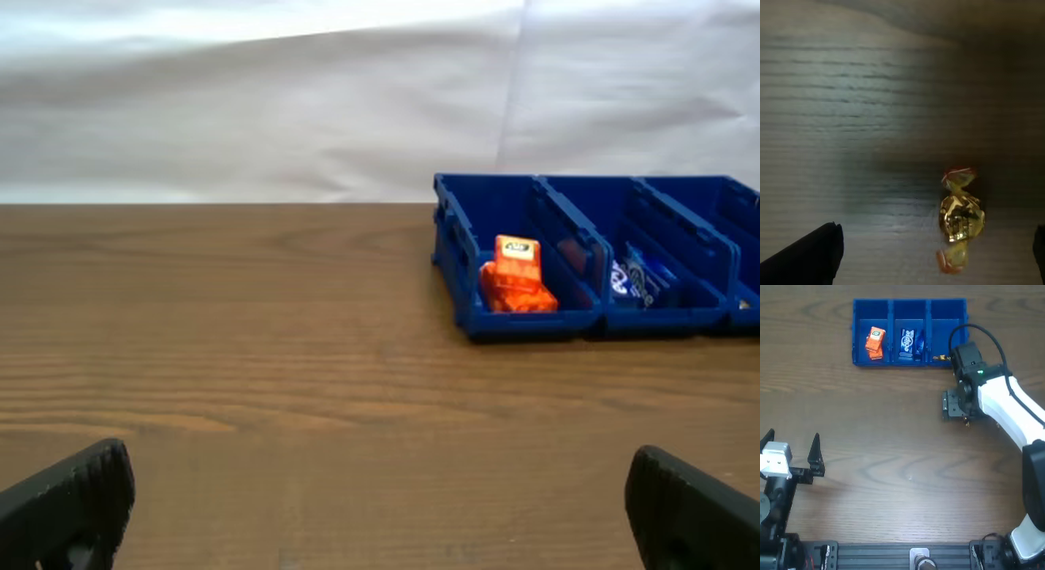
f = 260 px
How deep is the gold candy near 962,217 relative to the fingertips, in the gripper's pointing direction, in inches? Return JSON. -> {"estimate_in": 0.7}
Give the lateral move that would center the gripper on the gold candy near 962,217. Measure in inches. Return JSON. Count right as positive. -> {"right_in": 0.3}
